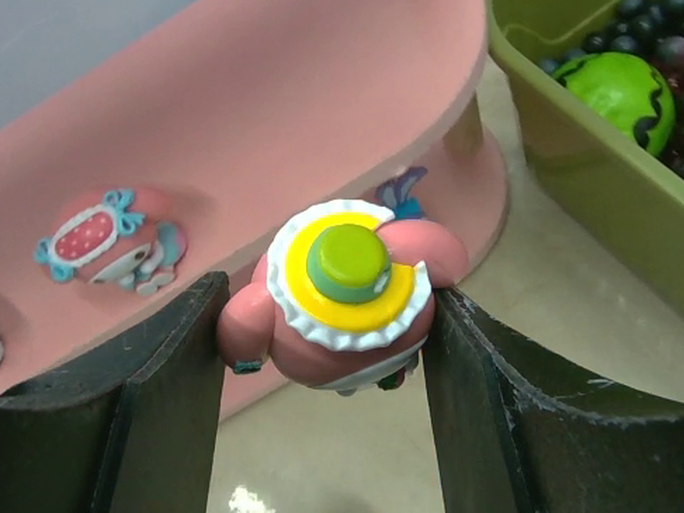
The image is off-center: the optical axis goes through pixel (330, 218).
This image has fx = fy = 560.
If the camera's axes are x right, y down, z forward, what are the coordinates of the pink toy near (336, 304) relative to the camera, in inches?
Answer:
(0.0, 0.7, 4.2)
